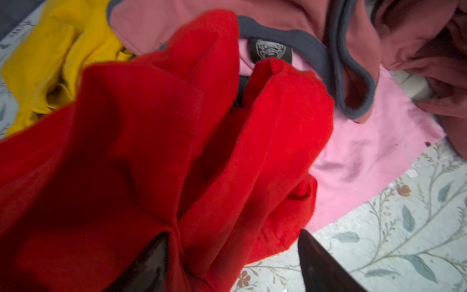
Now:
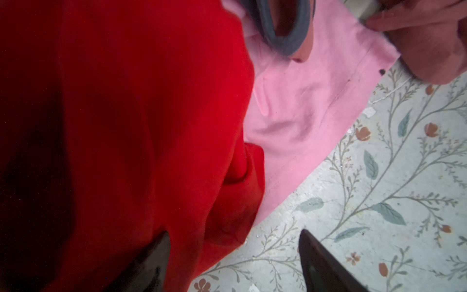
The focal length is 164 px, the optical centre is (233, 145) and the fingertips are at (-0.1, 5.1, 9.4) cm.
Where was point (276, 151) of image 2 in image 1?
[327, 185]
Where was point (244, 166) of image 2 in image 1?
[305, 189]
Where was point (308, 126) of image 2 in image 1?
[356, 172]
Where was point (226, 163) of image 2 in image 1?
[295, 182]
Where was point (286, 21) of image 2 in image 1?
[354, 94]
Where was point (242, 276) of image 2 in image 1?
[278, 279]
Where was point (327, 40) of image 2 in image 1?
[381, 109]
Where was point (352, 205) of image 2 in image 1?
[386, 248]
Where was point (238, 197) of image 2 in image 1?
[294, 211]
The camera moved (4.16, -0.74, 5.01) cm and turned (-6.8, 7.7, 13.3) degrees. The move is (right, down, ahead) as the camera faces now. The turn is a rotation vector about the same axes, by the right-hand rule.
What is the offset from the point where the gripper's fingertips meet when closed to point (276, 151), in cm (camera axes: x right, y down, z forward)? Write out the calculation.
Same point in image 1: (327, 185)
Lens distortion: small
Corrected for the turn = (327, 185) rotated by (6.8, -7.7, -13.3) degrees = (303, 145)
Parallax in x = 303 - 276 = 27 px
Pixels from centre = 303 - 233 = 70 px
Depth = (focal length * move right - pixels from centre * move ahead) / parallax = (164 * 4.16 - 70 * 5.01) / 27 = (682.24 - 350.7) / 27 = 331.54 / 27 = 12.3 cm
Right of the camera = (x - centre x) * depth / focal length = (276 - 233) * 12.3 / 164 = 3.2 cm
Down from the camera = (y - centre y) * depth / focal length = (151 - 145) * 12.3 / 164 = 0.5 cm
Offset = (right, down, depth) - fingertips = (3.2, 0.5, 12.3) - (-0.1, 5.1, 9.4) = (3.3, -4.6, 2.9) cm
Would the fingertips close on that exact spot? no
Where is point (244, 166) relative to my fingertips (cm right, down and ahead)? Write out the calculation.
Same point in image 1: (305, 189)
Lens distortion: small
Corrected for the turn = (305, 189) rotated by (6.8, -7.7, -13.3) degrees = (284, 153)
Parallax in x = 284 - 244 = 40 px
Pixels from centre = 284 - 233 = 51 px
Depth = (focal length * move right - pixels from centre * move ahead) / parallax = (164 * 4.16 - 51 * 5.01) / 40 = (682.24 - 255.51) / 40 = 426.73 / 40 = 10.7 cm
Right of the camera ≈ 0.7 cm
Down from the camera ≈ 1.2 cm
Offset = (right, down, depth) - fingertips = (0.7, 1.2, 10.7) - (-0.1, 5.1, 9.4) = (0.8, -3.9, 1.3) cm
Would the fingertips close on that exact spot? no
